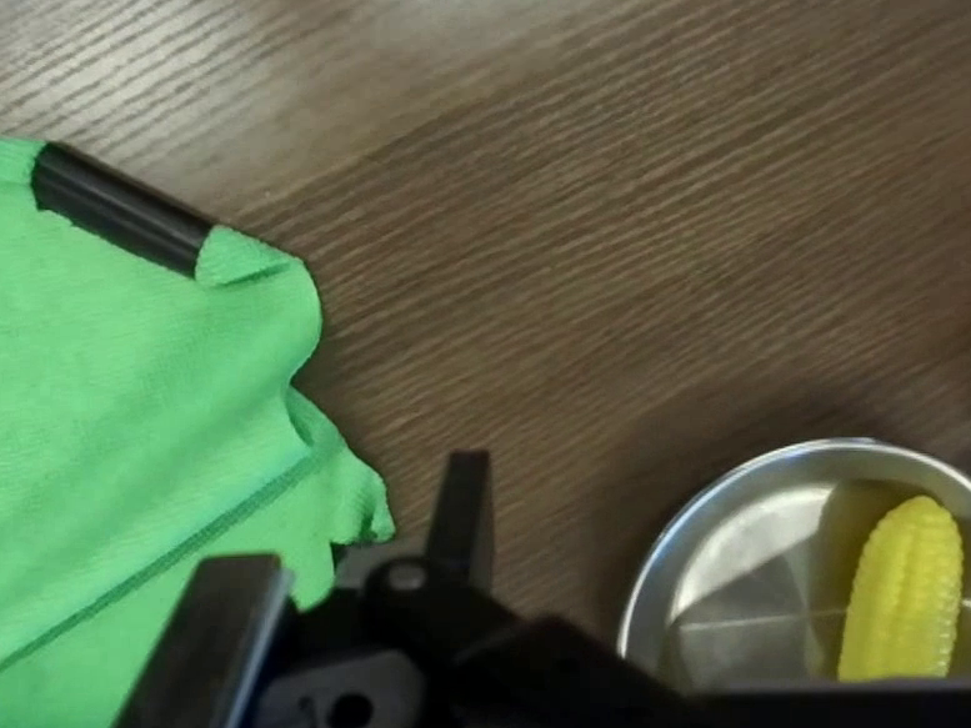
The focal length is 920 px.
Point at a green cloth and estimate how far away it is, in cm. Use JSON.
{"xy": [41, 430], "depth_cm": 28.5}
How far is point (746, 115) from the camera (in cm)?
29.3
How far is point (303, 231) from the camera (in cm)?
28.4
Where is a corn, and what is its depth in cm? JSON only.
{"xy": [905, 583], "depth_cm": 30.1}
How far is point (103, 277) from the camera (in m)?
0.277
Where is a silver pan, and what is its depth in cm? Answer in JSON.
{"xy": [745, 617], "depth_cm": 32.4}
